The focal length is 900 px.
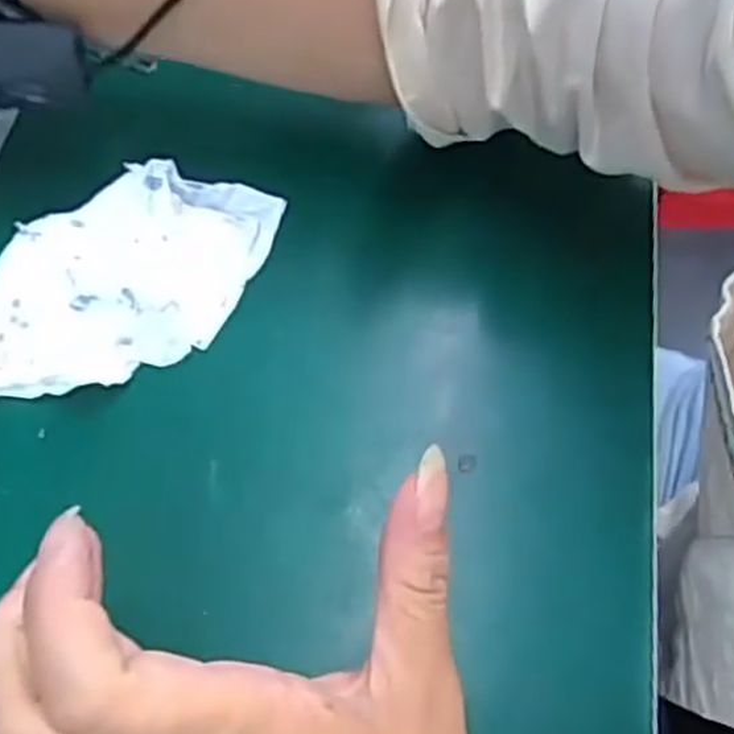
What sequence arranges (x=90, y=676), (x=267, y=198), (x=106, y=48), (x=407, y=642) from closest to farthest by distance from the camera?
1. (x=90, y=676)
2. (x=407, y=642)
3. (x=106, y=48)
4. (x=267, y=198)

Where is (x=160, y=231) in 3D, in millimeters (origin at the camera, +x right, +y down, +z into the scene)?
(-84, -55, 367)

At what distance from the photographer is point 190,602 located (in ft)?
1.04

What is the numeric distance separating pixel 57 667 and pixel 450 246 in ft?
0.80

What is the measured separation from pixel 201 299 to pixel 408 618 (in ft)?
0.60

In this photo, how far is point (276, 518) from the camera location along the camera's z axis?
0.33 m

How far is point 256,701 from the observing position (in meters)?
0.21

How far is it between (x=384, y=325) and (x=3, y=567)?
16.9 cm

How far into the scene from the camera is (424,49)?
1.052 feet

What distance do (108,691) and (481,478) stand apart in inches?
6.87

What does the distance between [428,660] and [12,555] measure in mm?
179

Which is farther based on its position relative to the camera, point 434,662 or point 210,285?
point 210,285

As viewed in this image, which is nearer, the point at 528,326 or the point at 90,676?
the point at 90,676

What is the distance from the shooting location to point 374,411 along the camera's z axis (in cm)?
35.0

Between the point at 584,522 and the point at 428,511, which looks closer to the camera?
the point at 428,511

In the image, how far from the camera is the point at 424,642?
0.730 ft

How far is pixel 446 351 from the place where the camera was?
0.36 meters

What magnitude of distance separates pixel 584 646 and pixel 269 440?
13.4 centimetres

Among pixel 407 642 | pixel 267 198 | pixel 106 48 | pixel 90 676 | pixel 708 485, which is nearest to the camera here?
pixel 90 676

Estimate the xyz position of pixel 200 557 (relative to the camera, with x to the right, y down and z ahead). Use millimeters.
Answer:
(-59, 67, 324)

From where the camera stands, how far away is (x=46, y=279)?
0.36m

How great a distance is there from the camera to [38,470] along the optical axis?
34.1cm

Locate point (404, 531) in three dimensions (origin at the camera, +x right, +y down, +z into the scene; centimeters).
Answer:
(0.9, 4.1, 22.6)
